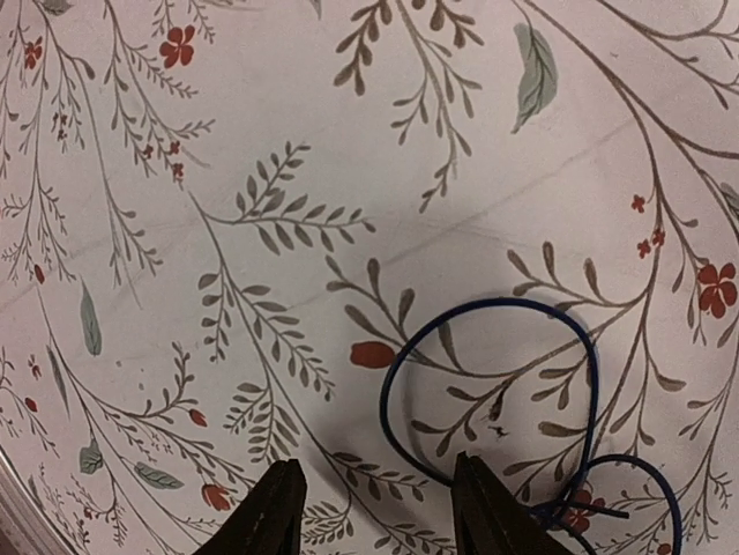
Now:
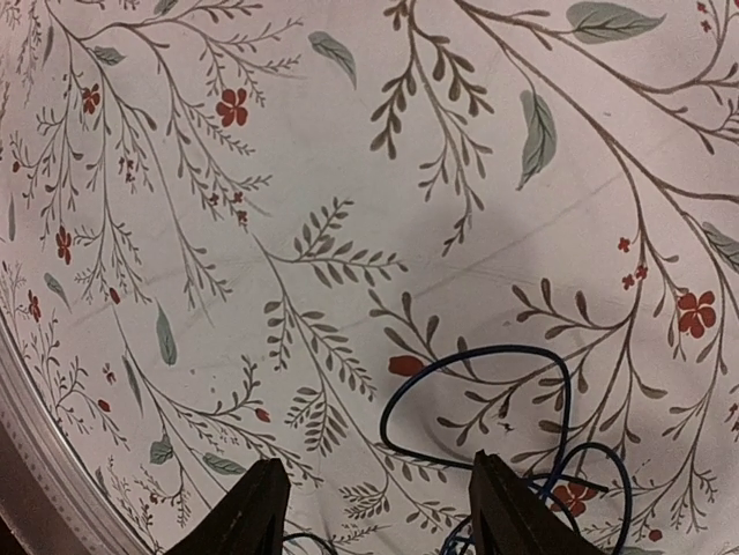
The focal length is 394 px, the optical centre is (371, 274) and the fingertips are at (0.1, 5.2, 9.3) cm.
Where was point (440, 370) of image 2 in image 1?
[415, 359]
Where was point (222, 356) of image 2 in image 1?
[150, 344]
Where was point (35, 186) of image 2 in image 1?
out of view
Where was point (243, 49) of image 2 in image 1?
out of view
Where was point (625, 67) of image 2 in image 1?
[630, 9]
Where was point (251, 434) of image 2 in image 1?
[185, 440]
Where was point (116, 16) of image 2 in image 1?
out of view
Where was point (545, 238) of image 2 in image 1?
[546, 193]
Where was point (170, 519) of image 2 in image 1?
[106, 537]
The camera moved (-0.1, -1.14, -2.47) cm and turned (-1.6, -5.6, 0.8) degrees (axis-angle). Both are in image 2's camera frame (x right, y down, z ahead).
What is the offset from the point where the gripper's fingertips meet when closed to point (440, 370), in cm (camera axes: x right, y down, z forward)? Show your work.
Same point in image 1: (415, 359)
Lens distortion: small
Corrected for the turn = (415, 359) rotated by (1.6, 5.6, -0.8) degrees = (455, 348)
Disparity in y = 348 − 370 = -22 px
Pixels from centre = 348 − 274 = 74 px
Depth = (focal length × move down − pixels from centre × move ahead) ÷ disparity = (394 × (-1.14) − 74 × (-2.47)) ÷ (-22) = (-449.16 − (-182.78)) ÷ (-22) = -266.38 ÷ (-22) = 12.1 cm
Right of the camera = (x − centre x) × depth ÷ focal length = (440 − 371) × 12.1 ÷ 394 = 2.1 cm
Down from the camera = (y − centre y) × depth ÷ focal length = (370 − 274) × 12.1 ÷ 394 = 2.9 cm
From the fingertips = (right, down, depth) − fingertips = (2.1, 2.9, 12.1) − (0.1, 5.2, 9.3) = (2.0, -2.3, 2.8) cm
Would closing now pinch that exact spot? no
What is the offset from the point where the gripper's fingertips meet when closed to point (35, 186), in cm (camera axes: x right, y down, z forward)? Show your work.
Same point in image 1: out of view, so can't triangulate
Depth ≈ 16.0 cm
Right of the camera ≈ -18.7 cm
Down from the camera ≈ -4.9 cm
From the fingertips = (right, down, depth) − fingertips = (-18.7, -4.9, 16.0) − (0.1, 5.2, 9.3) = (-18.8, -10.1, 6.7) cm
Would closing now pinch that exact spot? no
